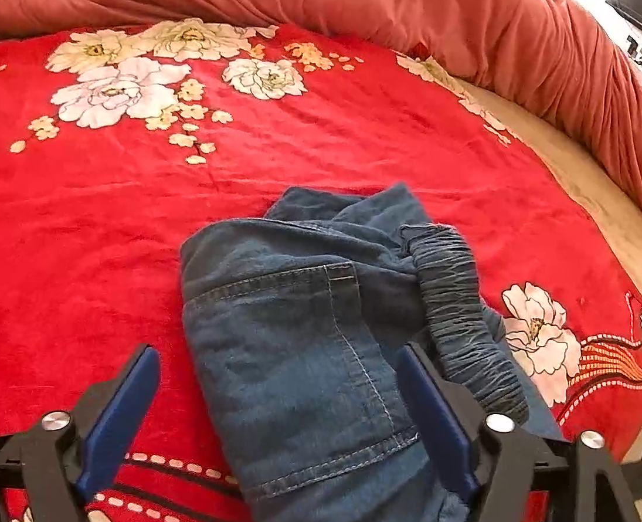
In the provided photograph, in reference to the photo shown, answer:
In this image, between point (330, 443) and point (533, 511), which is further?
point (533, 511)

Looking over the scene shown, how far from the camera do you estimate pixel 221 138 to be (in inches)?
11.90

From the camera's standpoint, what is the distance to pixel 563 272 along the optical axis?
0.986 ft

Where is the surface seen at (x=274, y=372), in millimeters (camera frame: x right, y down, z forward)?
(-19, 47, 146)

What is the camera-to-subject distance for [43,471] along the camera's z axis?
1.84 inches

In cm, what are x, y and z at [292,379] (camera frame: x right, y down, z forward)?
(-1.1, 5.0, 14.6)

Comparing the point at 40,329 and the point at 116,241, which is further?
the point at 116,241

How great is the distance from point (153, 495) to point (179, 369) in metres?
0.066

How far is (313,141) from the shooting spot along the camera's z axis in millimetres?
342

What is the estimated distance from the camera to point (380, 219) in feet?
0.815

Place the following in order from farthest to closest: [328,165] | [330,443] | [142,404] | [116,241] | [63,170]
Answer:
[328,165] → [63,170] → [116,241] → [330,443] → [142,404]

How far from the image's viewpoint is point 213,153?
0.940 ft

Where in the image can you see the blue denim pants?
(306, 382)

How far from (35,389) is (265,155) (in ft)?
0.826

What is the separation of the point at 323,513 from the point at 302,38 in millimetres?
603

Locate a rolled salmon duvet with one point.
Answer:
[394, 1]

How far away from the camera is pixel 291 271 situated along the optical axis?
6.74 inches

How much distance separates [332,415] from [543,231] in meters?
0.324

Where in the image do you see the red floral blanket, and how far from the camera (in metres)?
(42, 247), 0.187 metres

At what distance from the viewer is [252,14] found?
49.5cm
